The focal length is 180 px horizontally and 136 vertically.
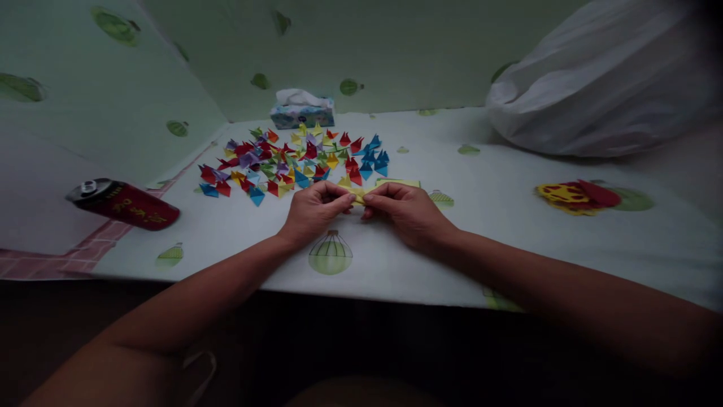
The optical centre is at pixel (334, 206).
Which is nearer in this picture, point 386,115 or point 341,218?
point 341,218

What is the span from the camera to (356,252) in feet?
0.825

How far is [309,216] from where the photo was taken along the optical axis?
217 millimetres

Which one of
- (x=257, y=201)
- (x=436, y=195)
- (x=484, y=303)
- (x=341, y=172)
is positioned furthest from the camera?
(x=341, y=172)

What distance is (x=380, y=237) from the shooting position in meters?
0.262

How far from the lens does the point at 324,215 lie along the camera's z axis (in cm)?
22.0

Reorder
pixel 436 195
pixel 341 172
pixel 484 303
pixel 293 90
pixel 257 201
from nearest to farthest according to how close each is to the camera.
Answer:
pixel 484 303 < pixel 436 195 < pixel 257 201 < pixel 341 172 < pixel 293 90

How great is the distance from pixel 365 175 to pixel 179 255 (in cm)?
37.2

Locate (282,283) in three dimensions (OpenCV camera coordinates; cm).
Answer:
(-6.9, 13.6, 23.5)

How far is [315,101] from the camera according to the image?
470 millimetres

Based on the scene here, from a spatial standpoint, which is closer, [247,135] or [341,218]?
[341,218]

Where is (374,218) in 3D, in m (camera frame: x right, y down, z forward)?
(0.064, 0.024, 0.281)

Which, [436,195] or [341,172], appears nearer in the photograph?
[436,195]

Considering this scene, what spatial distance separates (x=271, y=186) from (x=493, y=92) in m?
0.452

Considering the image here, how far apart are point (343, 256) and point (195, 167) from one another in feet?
1.549

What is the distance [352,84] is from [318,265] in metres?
0.597

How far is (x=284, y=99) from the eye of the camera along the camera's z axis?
0.477 metres

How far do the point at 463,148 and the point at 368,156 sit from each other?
8.35 inches

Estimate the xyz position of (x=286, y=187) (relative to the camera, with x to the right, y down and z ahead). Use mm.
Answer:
(-93, -51, 342)

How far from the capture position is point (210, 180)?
0.384 meters

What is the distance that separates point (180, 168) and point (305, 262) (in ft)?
1.525

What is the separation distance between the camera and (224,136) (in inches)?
21.26

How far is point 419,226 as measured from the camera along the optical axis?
19.2cm
